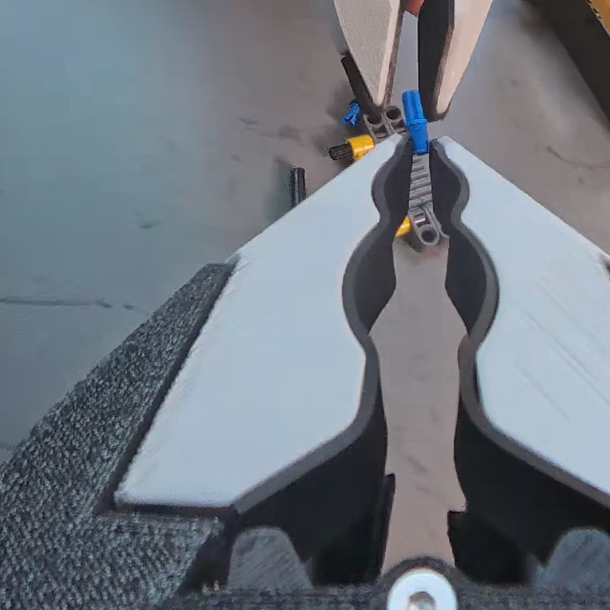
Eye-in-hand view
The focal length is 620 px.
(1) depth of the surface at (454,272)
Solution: 10.5 cm.
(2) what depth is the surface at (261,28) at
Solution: 23.1 cm.
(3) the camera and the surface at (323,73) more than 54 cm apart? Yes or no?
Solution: No.
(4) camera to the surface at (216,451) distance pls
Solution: 7.5 cm.
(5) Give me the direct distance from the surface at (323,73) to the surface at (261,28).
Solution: 2.9 cm.
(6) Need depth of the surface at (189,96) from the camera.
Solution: 21.9 cm.
